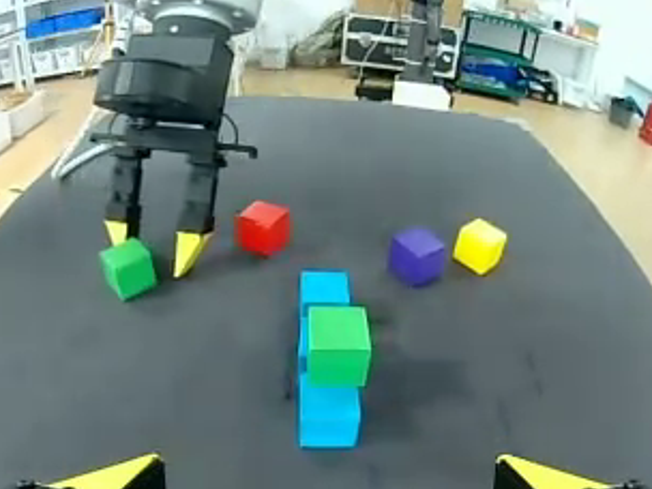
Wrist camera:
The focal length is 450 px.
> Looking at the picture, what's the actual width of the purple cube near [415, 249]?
4.5 centimeters
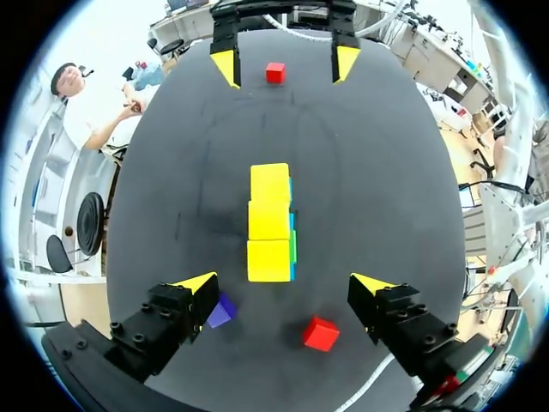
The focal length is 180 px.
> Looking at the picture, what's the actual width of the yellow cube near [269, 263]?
3.1 centimeters
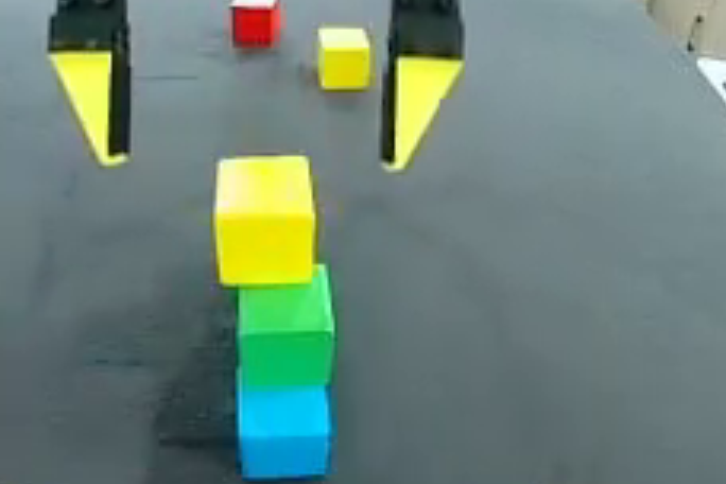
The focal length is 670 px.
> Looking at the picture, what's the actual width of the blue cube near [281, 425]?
2.9 centimeters
